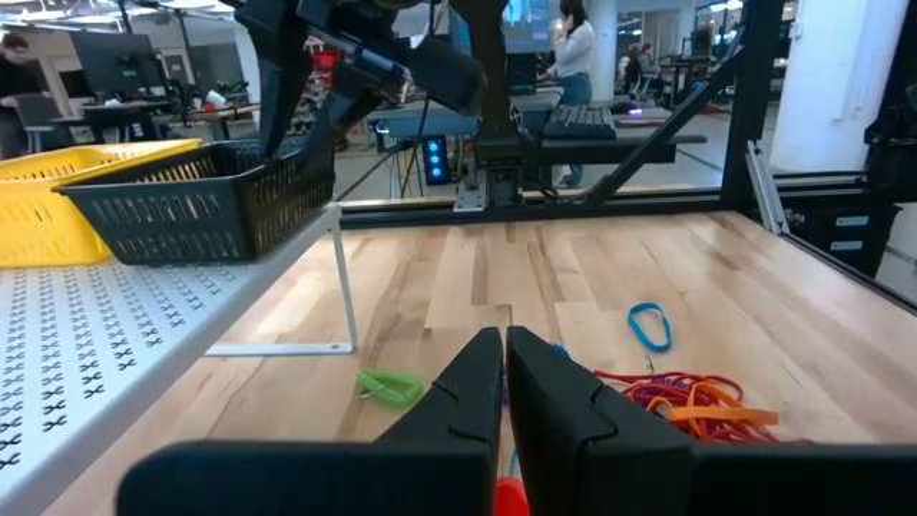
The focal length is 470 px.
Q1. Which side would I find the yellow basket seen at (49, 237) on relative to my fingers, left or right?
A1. left

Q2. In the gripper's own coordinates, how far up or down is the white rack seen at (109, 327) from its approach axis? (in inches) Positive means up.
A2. -1.8

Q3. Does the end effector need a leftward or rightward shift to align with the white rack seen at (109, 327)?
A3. left

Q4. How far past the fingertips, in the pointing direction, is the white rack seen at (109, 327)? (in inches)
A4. 3.6

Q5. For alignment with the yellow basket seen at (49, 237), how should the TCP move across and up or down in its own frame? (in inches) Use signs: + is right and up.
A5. (-10.0, -0.9)

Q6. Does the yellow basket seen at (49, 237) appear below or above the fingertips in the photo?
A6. above

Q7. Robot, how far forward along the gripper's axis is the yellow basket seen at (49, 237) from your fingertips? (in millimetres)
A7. 162

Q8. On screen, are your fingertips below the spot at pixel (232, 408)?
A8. no

